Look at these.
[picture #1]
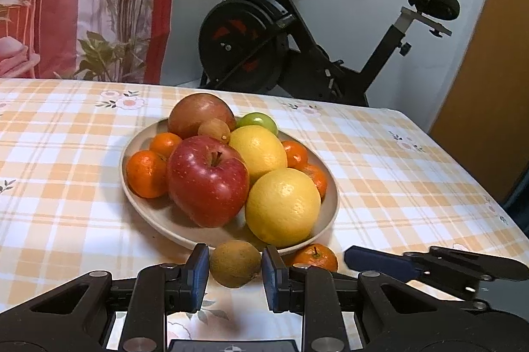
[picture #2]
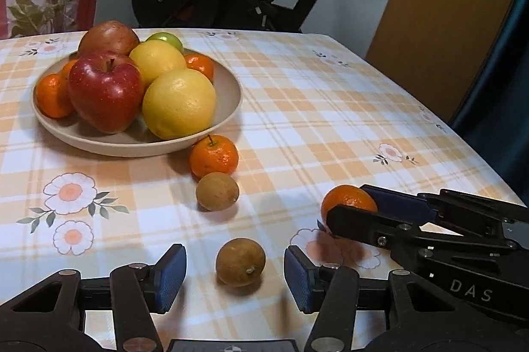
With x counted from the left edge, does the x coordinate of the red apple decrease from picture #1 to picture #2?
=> yes
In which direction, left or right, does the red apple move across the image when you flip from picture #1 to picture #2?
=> left
